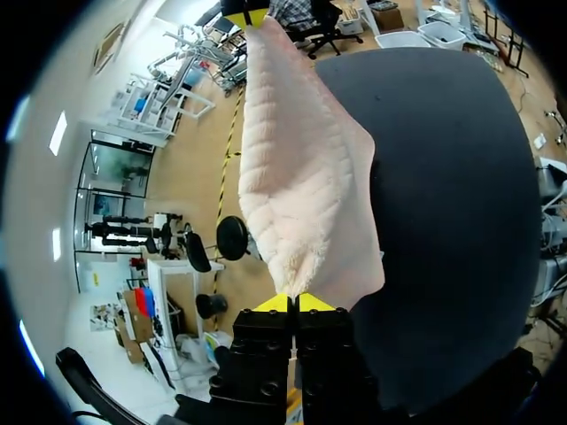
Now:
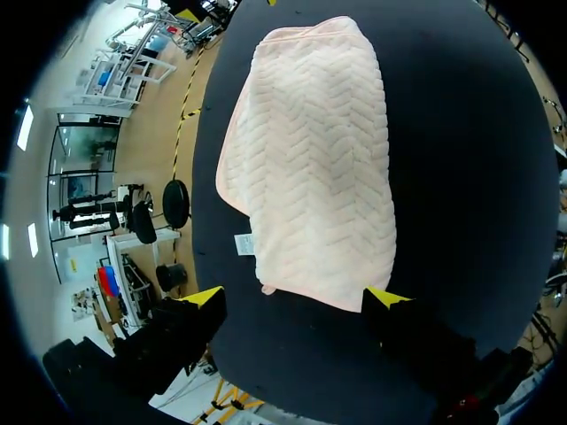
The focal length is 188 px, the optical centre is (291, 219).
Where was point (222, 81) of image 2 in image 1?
hidden
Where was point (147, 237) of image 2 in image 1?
[201, 266]
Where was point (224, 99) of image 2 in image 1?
hidden
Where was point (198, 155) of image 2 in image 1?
hidden
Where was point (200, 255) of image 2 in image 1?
hidden
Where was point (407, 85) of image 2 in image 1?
[448, 168]
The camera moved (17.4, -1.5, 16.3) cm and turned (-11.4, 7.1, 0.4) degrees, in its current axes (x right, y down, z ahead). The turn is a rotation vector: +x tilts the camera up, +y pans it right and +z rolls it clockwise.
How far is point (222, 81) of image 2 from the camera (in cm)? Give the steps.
In image 1: hidden, so can't triangulate
Estimated depth ≈ 26.8 cm
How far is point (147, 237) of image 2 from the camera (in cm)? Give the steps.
In image 1: (201, 266)
Lens distortion: too large to triangulate
Estimated depth ≈ 92.8 cm
